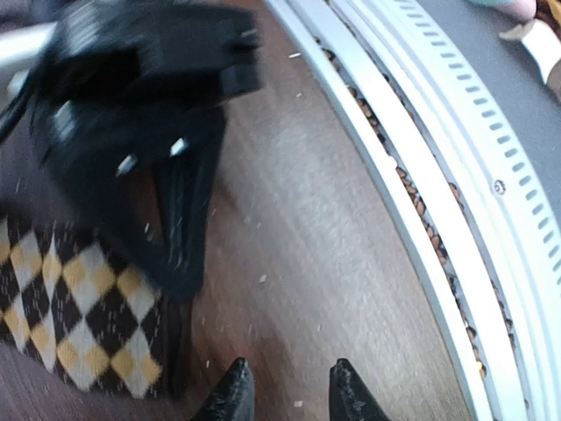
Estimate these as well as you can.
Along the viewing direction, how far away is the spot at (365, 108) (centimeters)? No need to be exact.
17 cm.

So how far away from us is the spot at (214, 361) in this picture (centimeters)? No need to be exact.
13 cm.

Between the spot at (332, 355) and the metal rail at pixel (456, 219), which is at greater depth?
The metal rail at pixel (456, 219).

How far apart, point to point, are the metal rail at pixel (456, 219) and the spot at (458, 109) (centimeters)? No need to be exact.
8 cm.

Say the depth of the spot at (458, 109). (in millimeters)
169 mm.

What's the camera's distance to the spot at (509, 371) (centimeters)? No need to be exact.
13 cm.

